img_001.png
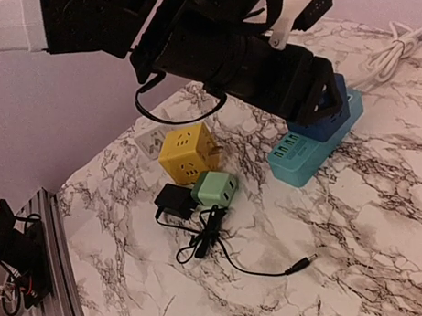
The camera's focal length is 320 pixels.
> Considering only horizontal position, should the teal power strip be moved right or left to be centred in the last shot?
left
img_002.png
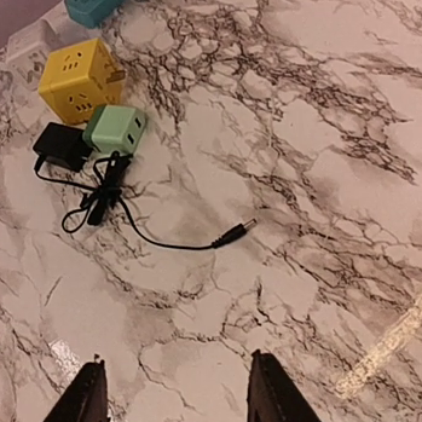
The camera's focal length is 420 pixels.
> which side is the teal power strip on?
left
